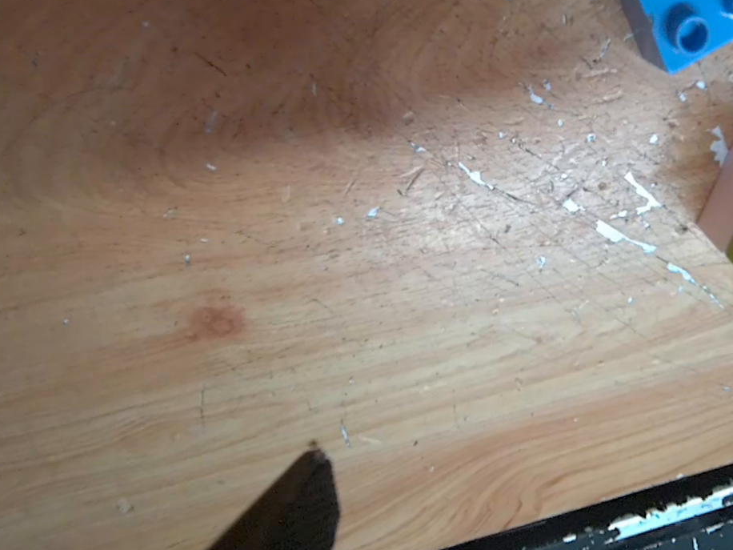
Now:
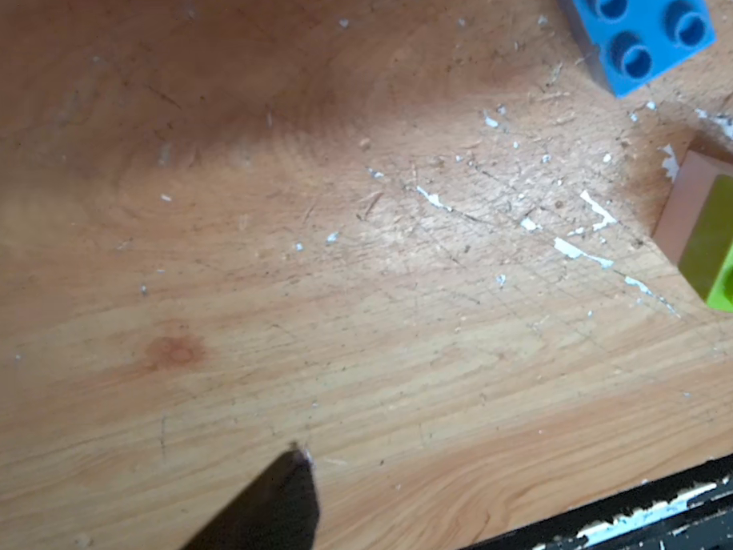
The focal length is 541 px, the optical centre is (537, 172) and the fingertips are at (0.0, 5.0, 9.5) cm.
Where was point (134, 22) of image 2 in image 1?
out of view
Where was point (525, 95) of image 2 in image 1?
[571, 71]
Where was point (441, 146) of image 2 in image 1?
[484, 122]
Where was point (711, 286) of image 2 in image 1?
out of view
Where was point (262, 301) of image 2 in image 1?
[302, 275]
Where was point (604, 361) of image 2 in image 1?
[643, 350]
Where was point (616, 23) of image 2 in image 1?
out of view
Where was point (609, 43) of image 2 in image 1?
[663, 15]
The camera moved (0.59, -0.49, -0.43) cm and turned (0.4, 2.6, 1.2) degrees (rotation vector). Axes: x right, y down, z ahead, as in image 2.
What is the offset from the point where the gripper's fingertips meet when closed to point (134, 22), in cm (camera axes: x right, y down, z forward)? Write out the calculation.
In image 1: out of view, so can't triangulate
Depth ≈ 13.3 cm
Right of the camera ≈ -10.0 cm
Down from the camera ≈ -3.5 cm
From the fingertips = (right, down, depth) - fingertips = (-10.0, -3.5, 13.3) - (0.0, 5.0, 9.5) = (-10.0, -8.5, 3.8) cm
Between the fingers? no
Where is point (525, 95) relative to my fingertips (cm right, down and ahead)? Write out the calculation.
In image 1: (571, 71)
Lens distortion: small
Corrected for the turn = (571, 71) rotated by (-0.4, -2.6, -1.2) degrees = (544, 75)
Disparity in y = 75 - 95 = -20 px
Pixels from centre = 75 - 172 = -97 px
Depth = (focal length * move down - pixels from centre * move ahead) / disparity = (541 * (-0.49) - (-97) * (-0.43)) / (-20) = (-265.09 - 41.71) / (-20) = -306.8 / (-20) = 15.3 cm
Right of the camera ≈ -0.3 cm
Down from the camera ≈ -2.0 cm
From the fingertips = (right, down, depth) - fingertips = (-0.3, -2.0, 15.3) - (0.0, 5.0, 9.5) = (-0.3, -7.0, 5.8) cm
Between the fingers? no
